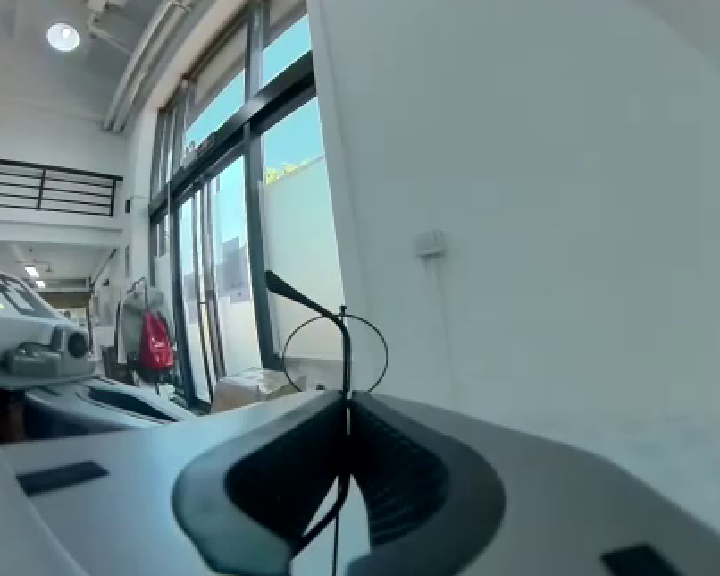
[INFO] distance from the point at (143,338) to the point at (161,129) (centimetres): 303
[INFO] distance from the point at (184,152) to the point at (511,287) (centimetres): 329
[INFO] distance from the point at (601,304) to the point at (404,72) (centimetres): 101
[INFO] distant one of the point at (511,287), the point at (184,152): point at (184,152)
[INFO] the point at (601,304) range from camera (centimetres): 58
